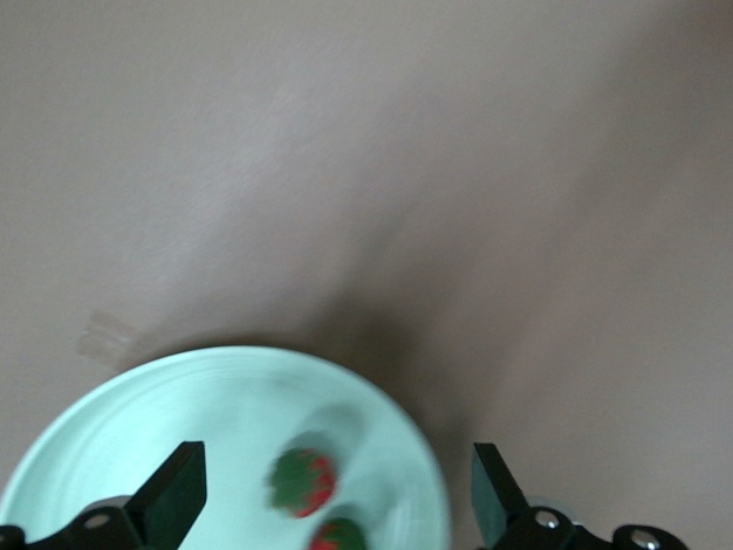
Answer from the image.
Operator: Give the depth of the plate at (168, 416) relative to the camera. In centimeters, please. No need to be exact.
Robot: About 21 centimeters.
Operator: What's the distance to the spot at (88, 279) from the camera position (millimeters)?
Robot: About 204 millimeters.
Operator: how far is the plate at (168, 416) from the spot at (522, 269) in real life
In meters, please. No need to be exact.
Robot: About 0.19 meters.
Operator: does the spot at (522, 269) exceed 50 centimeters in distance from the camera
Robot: Nope.
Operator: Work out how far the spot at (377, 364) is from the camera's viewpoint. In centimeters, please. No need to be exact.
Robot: About 23 centimeters.
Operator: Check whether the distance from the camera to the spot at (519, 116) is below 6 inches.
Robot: Nope.
